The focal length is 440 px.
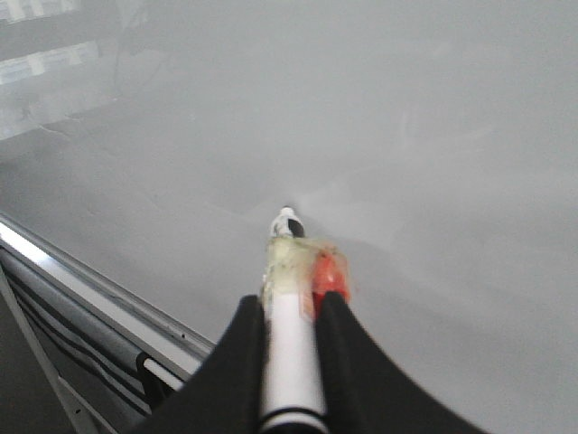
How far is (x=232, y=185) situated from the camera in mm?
227

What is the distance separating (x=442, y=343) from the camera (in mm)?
190

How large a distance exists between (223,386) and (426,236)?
4.63 inches

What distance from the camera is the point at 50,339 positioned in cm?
70.2

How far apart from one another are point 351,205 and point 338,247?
0.024 m

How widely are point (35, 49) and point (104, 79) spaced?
0.280ft

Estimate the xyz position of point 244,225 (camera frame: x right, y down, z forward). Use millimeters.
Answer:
(-26, 10, 236)

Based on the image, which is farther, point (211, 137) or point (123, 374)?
point (123, 374)

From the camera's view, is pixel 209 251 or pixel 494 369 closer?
pixel 494 369

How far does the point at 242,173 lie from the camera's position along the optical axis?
217 millimetres

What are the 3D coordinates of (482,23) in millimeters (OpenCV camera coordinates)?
(55, -53, 129)

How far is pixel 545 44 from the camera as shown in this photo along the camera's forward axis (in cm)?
12.2

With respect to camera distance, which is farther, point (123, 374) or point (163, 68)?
point (123, 374)

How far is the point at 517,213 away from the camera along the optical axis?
148 millimetres

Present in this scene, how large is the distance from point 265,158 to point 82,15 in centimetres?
14.2

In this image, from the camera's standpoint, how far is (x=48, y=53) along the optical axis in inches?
11.65

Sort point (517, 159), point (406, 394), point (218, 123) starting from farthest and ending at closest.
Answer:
point (218, 123) → point (517, 159) → point (406, 394)

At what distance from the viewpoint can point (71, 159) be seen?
344 millimetres

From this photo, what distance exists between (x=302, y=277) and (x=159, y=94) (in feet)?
0.485

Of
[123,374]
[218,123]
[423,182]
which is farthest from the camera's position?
[123,374]

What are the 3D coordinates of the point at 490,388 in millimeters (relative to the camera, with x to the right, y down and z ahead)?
(82, 75, 185)

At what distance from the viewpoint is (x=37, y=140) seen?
0.375 metres

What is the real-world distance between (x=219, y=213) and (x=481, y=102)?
15.1cm
